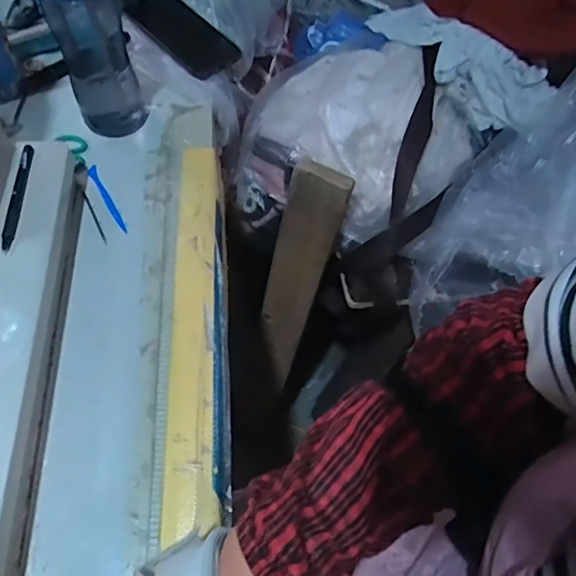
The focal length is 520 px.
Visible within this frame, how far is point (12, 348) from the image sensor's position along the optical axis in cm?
42.2

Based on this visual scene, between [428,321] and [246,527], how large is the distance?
452 millimetres

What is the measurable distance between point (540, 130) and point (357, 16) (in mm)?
353

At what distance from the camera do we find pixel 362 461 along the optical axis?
306mm

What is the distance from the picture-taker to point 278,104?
72.3 centimetres

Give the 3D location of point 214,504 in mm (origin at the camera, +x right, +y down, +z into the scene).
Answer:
(-59, 175, 421)

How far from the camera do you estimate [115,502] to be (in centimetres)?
41.7

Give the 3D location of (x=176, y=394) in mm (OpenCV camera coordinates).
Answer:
(-99, 95, 464)

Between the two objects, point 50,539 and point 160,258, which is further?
point 160,258

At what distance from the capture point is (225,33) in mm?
715

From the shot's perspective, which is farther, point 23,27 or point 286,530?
point 23,27

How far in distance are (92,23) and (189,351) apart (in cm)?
34.5

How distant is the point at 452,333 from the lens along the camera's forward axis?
0.34 meters

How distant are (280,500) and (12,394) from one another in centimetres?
23.9

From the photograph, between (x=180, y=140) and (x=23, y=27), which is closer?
(x=180, y=140)

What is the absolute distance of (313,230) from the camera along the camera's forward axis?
0.69 m

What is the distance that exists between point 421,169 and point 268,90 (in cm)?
26.8

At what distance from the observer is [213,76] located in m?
0.66

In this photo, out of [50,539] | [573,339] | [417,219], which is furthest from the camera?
[417,219]

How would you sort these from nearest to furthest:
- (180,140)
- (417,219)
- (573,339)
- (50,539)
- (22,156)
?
(573,339) < (50,539) < (22,156) < (180,140) < (417,219)

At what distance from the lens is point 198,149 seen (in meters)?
0.59

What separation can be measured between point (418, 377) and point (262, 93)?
1.904 feet

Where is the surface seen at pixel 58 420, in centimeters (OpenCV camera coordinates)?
(-19.6, 11.3, 44.4)
